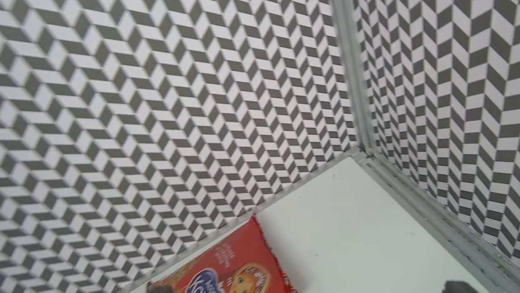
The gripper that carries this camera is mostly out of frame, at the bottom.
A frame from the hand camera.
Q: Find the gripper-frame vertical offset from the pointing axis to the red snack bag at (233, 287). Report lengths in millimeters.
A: down by 325
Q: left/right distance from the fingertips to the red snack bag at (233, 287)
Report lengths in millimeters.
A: left by 86
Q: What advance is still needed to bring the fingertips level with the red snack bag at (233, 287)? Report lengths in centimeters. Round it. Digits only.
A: 24
